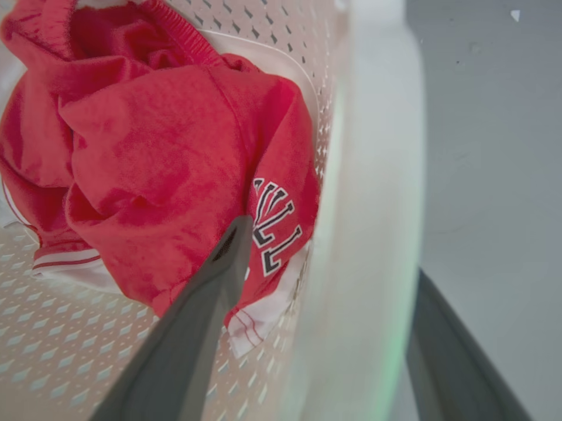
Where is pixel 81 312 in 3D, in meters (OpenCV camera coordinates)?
(-0.137, 0.070, 0.206)

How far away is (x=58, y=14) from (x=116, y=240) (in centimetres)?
10.6

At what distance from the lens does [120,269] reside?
175 millimetres

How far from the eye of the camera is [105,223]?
0.15m

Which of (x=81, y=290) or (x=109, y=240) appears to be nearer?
(x=109, y=240)

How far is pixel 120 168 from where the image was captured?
0.14 m

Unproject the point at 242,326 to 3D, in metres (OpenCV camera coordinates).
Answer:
(-0.021, 0.061, 0.155)

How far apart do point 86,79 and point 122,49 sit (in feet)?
0.08

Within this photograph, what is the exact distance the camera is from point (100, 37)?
5.91 inches

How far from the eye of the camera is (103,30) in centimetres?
15.0

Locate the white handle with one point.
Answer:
(376, 204)

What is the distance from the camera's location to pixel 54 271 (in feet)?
0.72

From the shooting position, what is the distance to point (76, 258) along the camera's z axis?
0.726 ft

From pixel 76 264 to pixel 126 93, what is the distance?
0.495 feet

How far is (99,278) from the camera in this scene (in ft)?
0.72

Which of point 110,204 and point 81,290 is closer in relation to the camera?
point 110,204

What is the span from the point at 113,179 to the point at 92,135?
0.02 m
